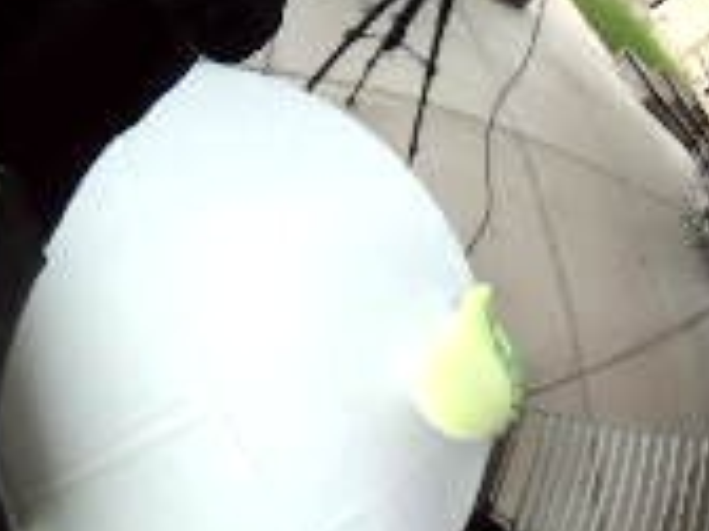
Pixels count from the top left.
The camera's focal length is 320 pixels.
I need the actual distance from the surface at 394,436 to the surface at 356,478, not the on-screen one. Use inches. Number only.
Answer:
2.4
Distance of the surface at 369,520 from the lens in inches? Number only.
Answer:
10.5
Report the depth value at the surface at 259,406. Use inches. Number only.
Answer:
11.5
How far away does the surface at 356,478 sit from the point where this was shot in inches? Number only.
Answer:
11.2
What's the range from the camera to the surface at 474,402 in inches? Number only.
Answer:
11.9
